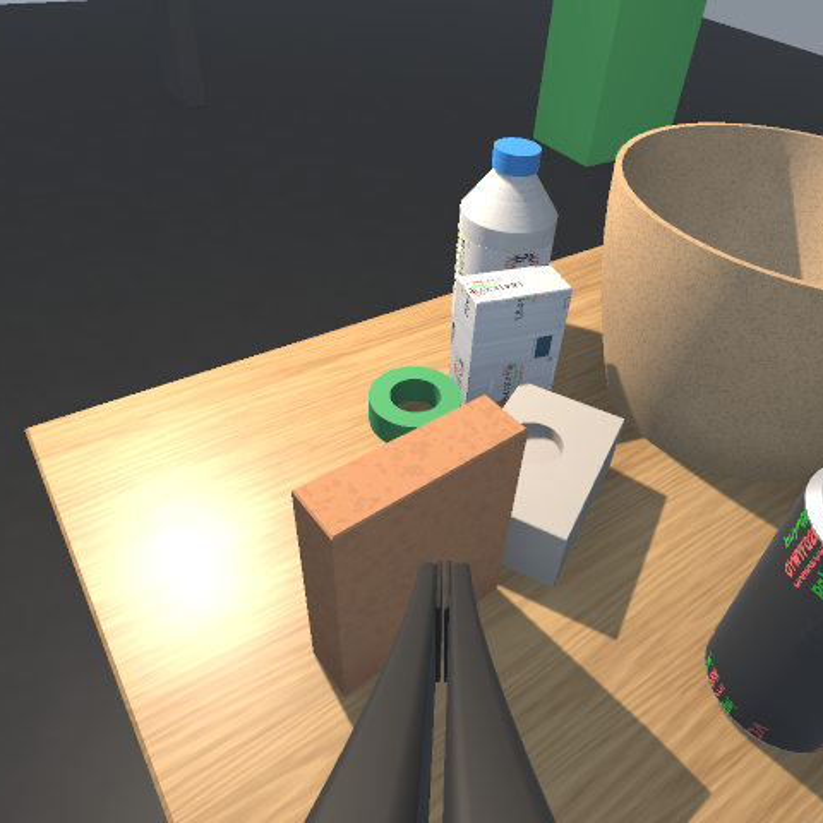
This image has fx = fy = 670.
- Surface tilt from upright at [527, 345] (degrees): 0 deg
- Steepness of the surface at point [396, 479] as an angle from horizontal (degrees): 0 deg
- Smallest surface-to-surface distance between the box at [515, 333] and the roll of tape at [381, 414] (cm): 0.5 cm
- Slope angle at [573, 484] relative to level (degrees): 0 deg
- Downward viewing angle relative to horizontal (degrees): 42 deg
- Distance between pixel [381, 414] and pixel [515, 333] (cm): 9.5 cm
